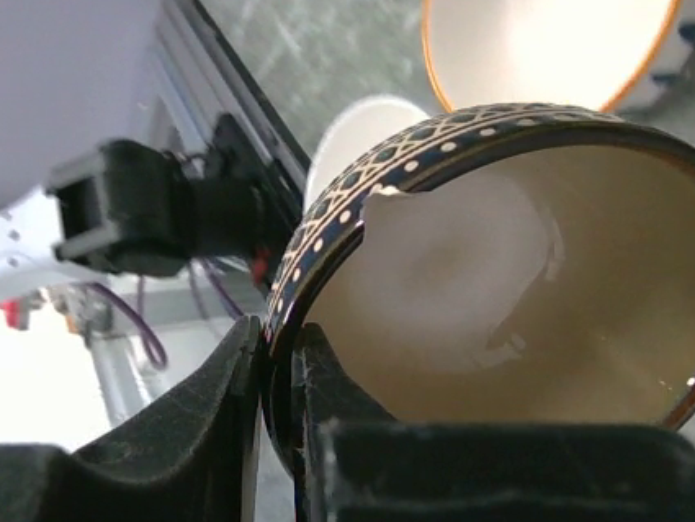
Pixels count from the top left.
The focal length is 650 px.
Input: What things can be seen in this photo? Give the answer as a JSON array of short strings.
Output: ["bowl with a patterned rim", "white bowl with an orange rim", "white rounded object", "black gripper fingers", "black device on a mount", "purple cables", "metal rail"]
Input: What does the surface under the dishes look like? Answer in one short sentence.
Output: It is a mottled grey surface.
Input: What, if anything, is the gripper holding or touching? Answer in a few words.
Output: The rim of a patterned bowl
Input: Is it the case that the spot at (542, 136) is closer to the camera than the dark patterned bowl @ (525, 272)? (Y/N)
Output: Y
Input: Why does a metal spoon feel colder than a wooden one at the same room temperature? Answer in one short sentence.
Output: Metal conducts heat away from your hand faster than wood does.
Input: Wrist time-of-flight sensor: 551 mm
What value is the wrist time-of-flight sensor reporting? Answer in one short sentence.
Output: The wrist time-of-flight sensor reports 551 mm.
